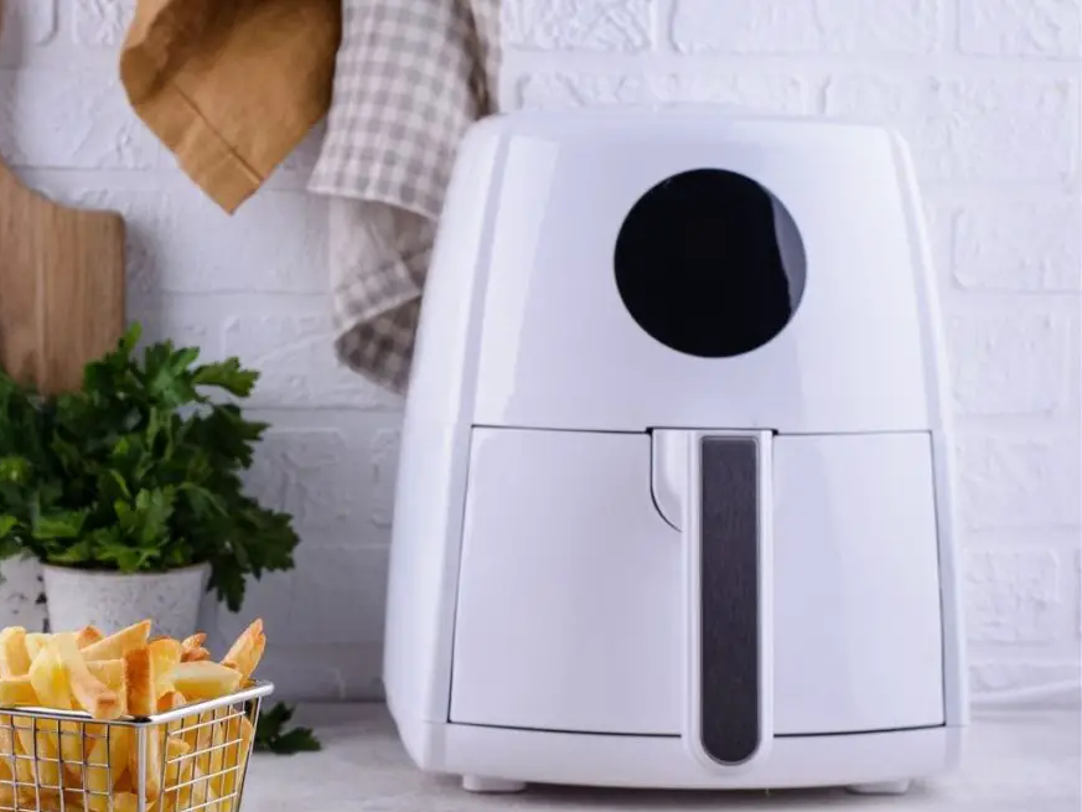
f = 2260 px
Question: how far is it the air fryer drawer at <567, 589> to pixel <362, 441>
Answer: 11.7 inches

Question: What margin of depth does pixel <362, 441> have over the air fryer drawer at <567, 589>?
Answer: 10.5 inches

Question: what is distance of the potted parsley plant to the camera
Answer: 48.5 inches

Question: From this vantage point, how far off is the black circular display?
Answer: 43.3 inches

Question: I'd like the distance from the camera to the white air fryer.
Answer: 42.9 inches

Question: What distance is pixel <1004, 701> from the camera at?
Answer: 54.4 inches

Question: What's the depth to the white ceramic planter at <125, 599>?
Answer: 46.9 inches

